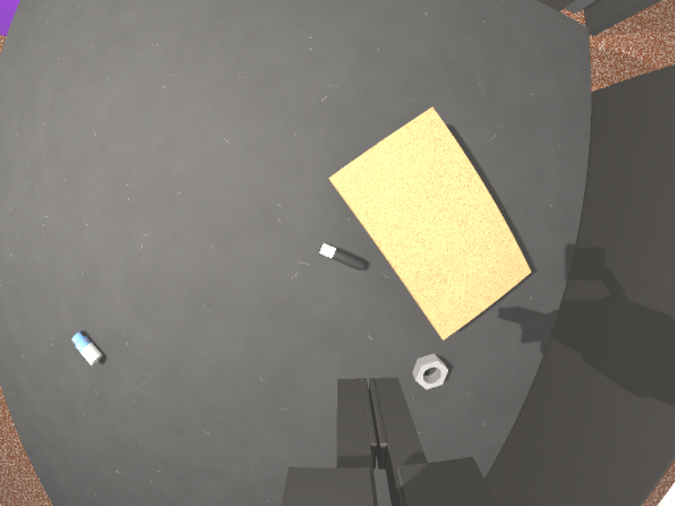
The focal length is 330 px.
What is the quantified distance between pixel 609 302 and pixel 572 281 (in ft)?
0.411

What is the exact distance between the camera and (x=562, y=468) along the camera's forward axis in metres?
0.446

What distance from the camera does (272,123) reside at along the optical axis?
351 mm

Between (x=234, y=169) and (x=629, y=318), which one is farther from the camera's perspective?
(x=629, y=318)

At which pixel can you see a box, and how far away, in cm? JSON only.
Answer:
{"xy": [434, 222], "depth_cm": 30.8}

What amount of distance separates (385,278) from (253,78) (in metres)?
0.286

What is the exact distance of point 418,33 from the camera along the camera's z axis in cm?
33.1

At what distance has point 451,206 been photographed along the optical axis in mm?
305

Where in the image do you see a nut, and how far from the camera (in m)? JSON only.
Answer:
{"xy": [433, 377], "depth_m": 0.397}

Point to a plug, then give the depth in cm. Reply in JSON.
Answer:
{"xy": [343, 257], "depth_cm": 36.3}

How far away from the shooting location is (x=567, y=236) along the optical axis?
0.374 meters

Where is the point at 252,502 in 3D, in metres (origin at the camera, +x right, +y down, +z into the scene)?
(-0.152, 0.445, 0.452)

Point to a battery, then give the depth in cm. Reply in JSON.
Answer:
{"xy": [86, 348], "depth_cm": 37.7}

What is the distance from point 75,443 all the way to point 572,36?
115.0cm

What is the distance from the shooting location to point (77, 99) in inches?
13.24

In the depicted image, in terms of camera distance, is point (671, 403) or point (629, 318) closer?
point (671, 403)

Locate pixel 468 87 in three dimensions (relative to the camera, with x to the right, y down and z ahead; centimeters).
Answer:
(16.0, -20.2, 34.3)

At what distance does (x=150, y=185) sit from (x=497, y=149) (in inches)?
17.06

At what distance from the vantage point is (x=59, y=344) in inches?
15.80

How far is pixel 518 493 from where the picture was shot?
1.767 feet
